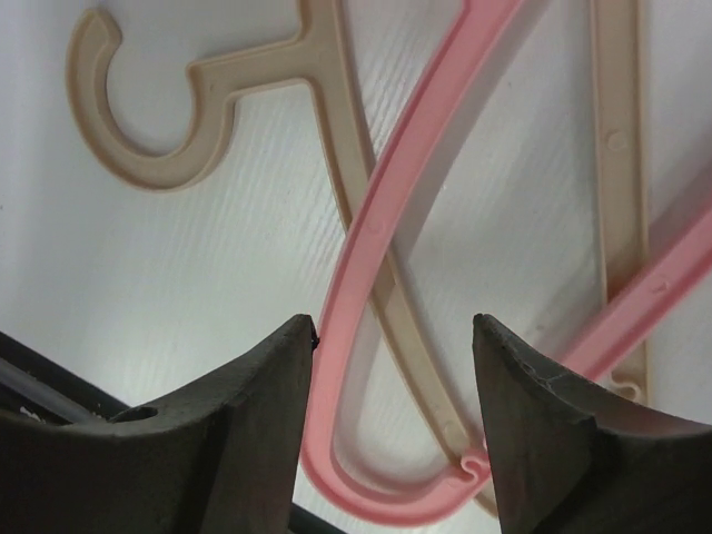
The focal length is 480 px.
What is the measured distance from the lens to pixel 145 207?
230 mm

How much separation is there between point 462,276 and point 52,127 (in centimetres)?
20.0

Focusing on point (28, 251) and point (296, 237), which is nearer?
point (296, 237)

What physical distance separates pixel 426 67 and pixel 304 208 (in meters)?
0.074

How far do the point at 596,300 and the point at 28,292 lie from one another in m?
0.284

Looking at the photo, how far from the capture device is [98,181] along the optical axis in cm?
23.5

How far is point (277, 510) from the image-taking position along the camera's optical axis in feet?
0.352

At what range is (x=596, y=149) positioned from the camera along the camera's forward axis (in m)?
0.157

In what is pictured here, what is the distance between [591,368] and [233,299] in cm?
15.7

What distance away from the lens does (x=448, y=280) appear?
18.9 cm

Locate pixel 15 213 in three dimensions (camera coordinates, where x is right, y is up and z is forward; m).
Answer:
(-0.173, 0.027, 0.259)

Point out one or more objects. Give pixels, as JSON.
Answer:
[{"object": "tan hanger", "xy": [139, 167]}, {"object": "pink hanger", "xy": [373, 234]}]

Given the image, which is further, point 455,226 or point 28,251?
point 28,251

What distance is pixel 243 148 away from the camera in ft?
0.669

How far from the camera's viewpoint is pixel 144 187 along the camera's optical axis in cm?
22.2

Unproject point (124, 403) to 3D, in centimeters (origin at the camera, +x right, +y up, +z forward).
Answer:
(-12.7, -7.5, 27.6)

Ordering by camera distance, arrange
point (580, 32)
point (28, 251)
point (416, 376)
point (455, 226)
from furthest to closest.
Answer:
point (28, 251) > point (416, 376) > point (455, 226) > point (580, 32)

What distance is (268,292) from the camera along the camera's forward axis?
0.220m
